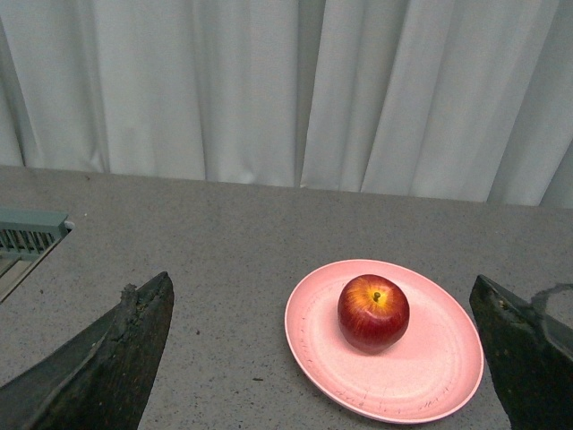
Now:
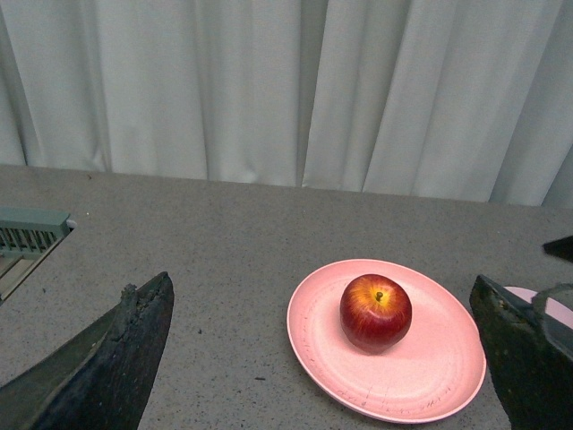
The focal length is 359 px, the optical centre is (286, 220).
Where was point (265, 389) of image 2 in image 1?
[263, 389]
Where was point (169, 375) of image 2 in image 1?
[167, 376]
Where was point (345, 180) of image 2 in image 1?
[343, 180]
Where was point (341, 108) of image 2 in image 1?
[339, 109]
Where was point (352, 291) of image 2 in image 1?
[349, 291]
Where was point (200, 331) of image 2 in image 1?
[197, 332]
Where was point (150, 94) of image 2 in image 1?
[148, 95]
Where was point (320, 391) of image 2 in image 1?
[317, 392]
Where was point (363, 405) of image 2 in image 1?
[361, 405]
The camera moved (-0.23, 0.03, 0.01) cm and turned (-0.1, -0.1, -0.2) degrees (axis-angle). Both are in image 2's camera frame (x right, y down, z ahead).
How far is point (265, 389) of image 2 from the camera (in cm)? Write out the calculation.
Same point in image 1: (263, 389)
Lens distortion: small
With the camera's turn undone = (263, 389) rotated by (0.1, 0.1, 0.2) degrees = (263, 388)
Shift in x = 263 - 265 = -2 px, too small to triangulate
Depth ≈ 37.1 cm
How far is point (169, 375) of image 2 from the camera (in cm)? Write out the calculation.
Same point in image 1: (167, 376)
Lens distortion: small
With the camera's turn undone = (167, 376) rotated by (0.1, 0.1, 0.2) degrees = (167, 375)
Shift in x = 167 - 169 = -2 px, too small to triangulate
Depth ≈ 38.0 cm
